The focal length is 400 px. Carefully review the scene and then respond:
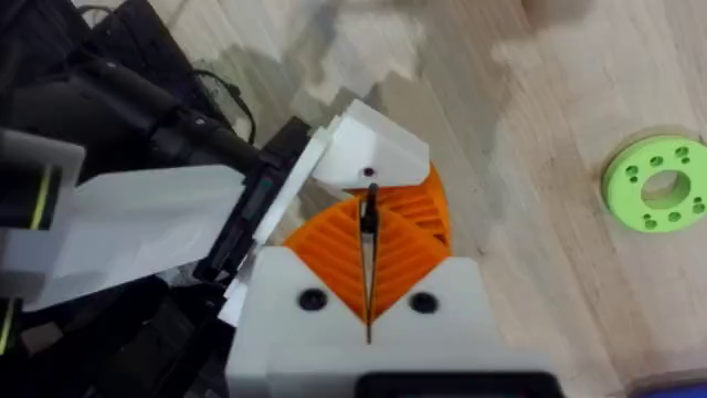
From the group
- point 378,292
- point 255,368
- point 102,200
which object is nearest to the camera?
point 255,368

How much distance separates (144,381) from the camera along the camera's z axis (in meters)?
1.621

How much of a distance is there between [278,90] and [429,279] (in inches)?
12.11

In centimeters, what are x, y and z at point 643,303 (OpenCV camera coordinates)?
(29.5, 11.4, 41.9)

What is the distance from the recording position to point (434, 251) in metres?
0.142

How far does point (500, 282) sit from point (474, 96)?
202 millimetres

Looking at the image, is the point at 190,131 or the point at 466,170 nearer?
the point at 190,131

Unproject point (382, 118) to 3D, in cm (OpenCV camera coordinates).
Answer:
(1.3, -3.9, 21.4)

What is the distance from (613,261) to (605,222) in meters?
0.046

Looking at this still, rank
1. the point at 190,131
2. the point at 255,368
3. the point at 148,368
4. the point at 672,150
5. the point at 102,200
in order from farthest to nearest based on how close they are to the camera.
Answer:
the point at 148,368 → the point at 672,150 → the point at 190,131 → the point at 102,200 → the point at 255,368

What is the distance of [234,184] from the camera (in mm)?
208

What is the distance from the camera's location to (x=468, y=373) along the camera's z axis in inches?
3.65

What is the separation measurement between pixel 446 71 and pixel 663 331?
359 mm

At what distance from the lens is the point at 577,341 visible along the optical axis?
1.474 feet

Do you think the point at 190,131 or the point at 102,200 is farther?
the point at 190,131

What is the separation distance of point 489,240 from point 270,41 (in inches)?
11.46

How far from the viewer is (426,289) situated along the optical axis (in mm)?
125

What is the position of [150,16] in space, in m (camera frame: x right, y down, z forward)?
(-0.193, -0.165, 0.376)

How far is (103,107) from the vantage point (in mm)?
200

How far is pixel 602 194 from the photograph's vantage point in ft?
1.234

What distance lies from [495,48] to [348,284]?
11.48 inches

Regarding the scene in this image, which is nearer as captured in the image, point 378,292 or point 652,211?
point 378,292

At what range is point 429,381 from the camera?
90 millimetres
